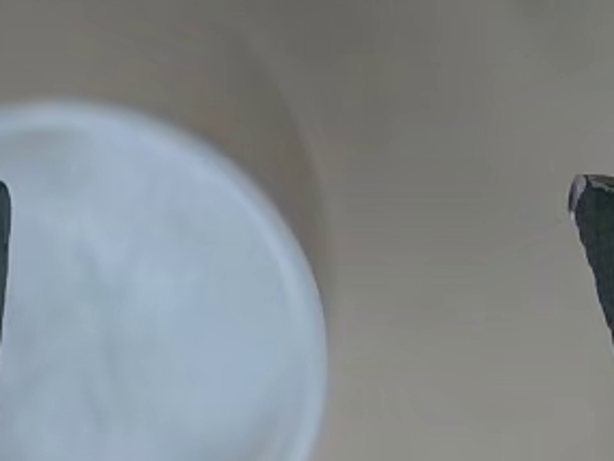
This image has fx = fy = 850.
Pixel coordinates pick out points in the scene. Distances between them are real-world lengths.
1. What distance separates the spot at pixel 341,138 from the spot at pixel 246,74? Answer in a sentence.
The actual distance between the spot at pixel 341,138 and the spot at pixel 246,74 is close to 0.016 m.
2. How far is the white lid seen at 100,341 to the spot at pixel 612,354? Answer in a sentence.
The 3D distance between the white lid seen at 100,341 and the spot at pixel 612,354 comes to 0.066 m.
3. Let me know the depth of the white lid seen at 100,341. Answer in a sentence.
In this image, the depth of the white lid seen at 100,341 is roughly 0.118 m.
4. Give the depth of the spot at pixel 350,212 relative to the camera. Answer in a sentence.
The spot at pixel 350,212 is at a depth of 0.118 m.
5. distance from camera to the spot at pixel 341,138? Answer in a sentence.
In this image, the depth of the spot at pixel 341,138 is roughly 0.118 m.
6. how far the spot at pixel 179,350 from the spot at pixel 93,393
Answer in a sentence.
Between the spot at pixel 179,350 and the spot at pixel 93,393, the distance is 0.013 m.
